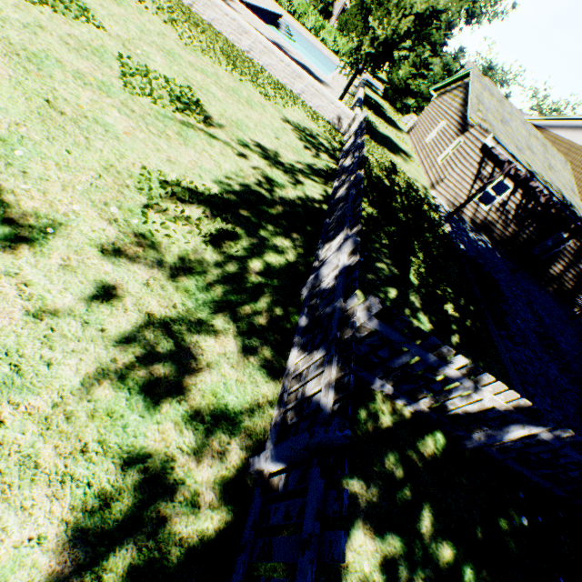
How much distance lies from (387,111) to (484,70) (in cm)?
3185

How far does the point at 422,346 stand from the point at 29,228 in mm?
4309

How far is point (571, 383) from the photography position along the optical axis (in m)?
9.45

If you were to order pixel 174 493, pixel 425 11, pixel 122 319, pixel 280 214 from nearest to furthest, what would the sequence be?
pixel 174 493
pixel 122 319
pixel 280 214
pixel 425 11

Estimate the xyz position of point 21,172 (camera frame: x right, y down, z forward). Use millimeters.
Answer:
(-2939, -1294, 3172)

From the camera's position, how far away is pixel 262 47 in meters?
11.4

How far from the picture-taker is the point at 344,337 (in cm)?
264

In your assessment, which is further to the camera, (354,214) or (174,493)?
(354,214)

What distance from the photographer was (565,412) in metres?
7.66

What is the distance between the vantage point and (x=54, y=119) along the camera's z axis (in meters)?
3.90

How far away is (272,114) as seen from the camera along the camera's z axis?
29.7ft

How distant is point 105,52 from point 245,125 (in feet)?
9.99

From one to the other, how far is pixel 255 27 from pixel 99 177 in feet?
60.8

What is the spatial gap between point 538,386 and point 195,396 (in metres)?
9.14

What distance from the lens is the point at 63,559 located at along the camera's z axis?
1.78 metres

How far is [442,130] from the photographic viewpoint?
19.8 metres

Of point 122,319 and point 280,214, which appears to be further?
point 280,214

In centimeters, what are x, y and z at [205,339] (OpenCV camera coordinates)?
(-93, 53, 319)

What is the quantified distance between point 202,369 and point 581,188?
28033 mm

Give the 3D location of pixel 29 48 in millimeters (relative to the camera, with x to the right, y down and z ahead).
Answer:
(-4039, -3744, 4496)

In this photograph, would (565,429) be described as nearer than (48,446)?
No

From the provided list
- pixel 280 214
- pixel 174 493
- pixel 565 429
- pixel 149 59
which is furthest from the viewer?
pixel 149 59

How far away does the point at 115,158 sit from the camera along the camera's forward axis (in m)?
4.10
